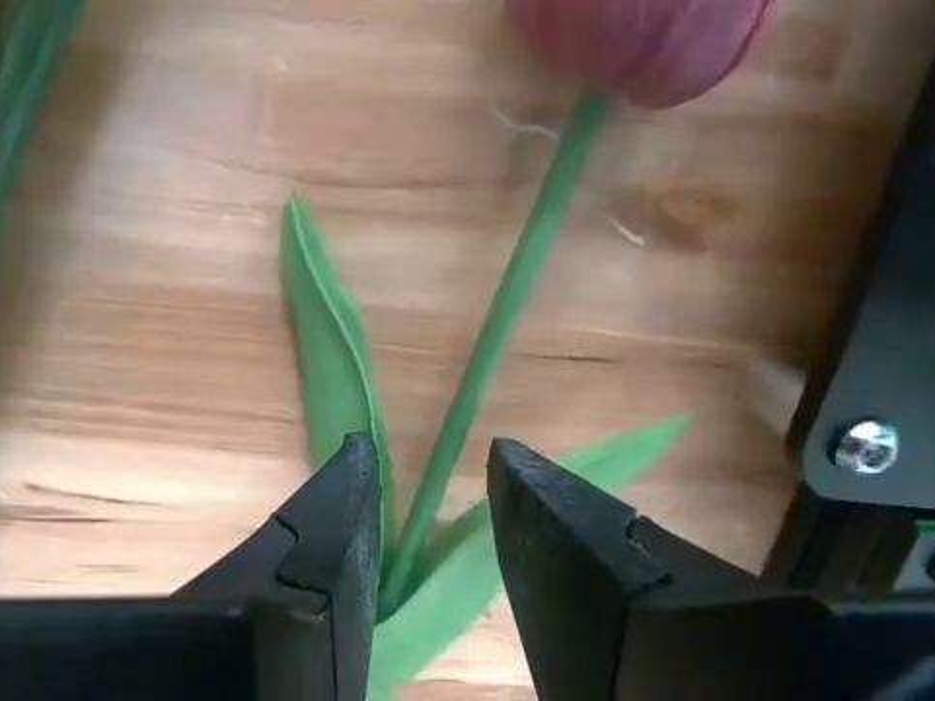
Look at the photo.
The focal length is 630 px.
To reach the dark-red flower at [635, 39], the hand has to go right.
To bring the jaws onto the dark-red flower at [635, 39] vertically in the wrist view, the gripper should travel 2.6 inches up.
